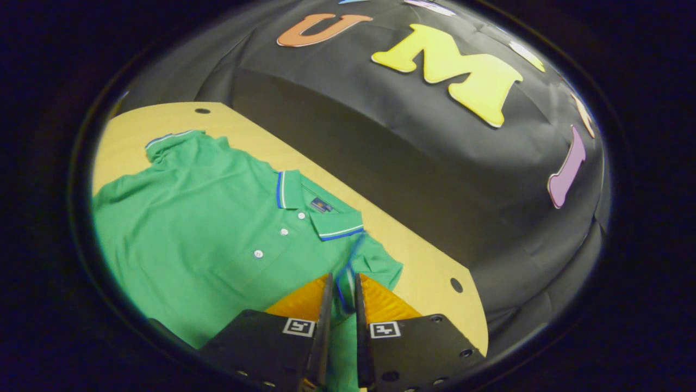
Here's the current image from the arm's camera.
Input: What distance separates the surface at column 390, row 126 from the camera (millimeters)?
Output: Approx. 329 mm.
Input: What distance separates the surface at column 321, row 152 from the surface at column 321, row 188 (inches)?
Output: Approx. 5.2 in.
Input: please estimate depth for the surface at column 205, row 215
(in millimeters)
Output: Approx. 140 mm.
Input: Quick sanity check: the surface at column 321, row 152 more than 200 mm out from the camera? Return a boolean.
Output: True
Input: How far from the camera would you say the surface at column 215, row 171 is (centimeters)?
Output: Approx. 19.4 cm.
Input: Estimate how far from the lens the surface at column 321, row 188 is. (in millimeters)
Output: Approx. 330 mm.
